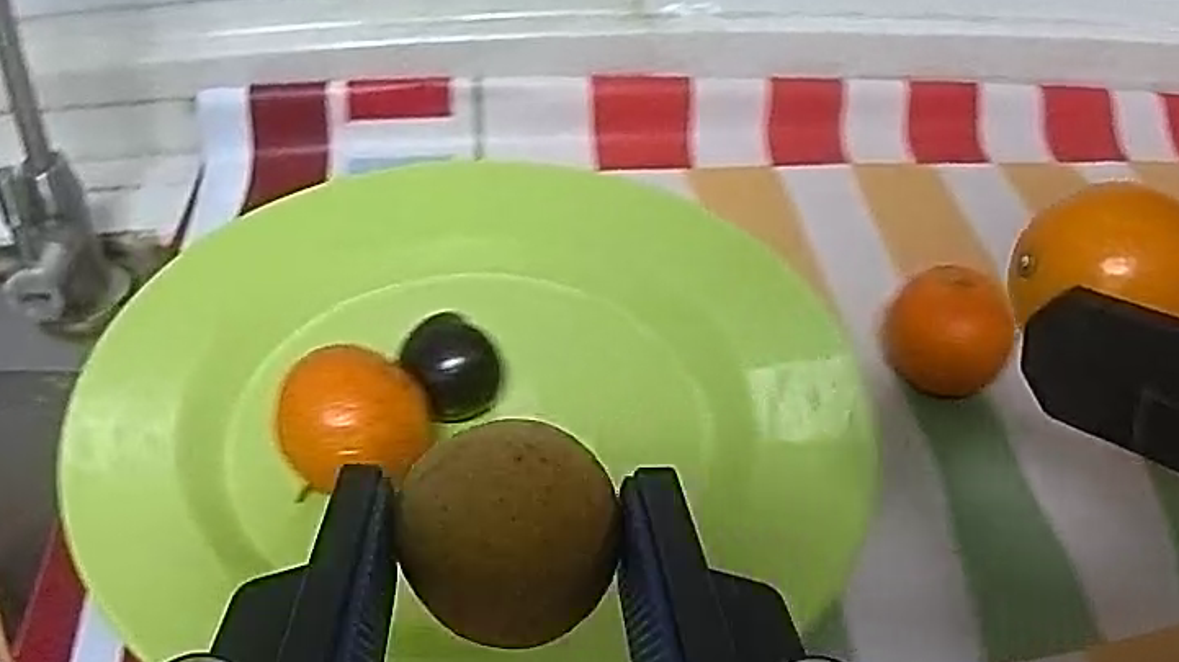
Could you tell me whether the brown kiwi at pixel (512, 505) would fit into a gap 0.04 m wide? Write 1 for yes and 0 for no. 1
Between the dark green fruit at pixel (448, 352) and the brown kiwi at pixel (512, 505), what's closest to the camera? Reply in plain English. Between the dark green fruit at pixel (448, 352) and the brown kiwi at pixel (512, 505), the one closer to the camera is the brown kiwi.
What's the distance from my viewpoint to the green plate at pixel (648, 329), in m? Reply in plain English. From the viewpoint of this photo, the green plate at pixel (648, 329) is 0.303 m away.
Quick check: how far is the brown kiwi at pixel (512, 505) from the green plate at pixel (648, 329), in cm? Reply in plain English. The distance separating the brown kiwi at pixel (512, 505) and the green plate at pixel (648, 329) is roughly 19.7 cm.
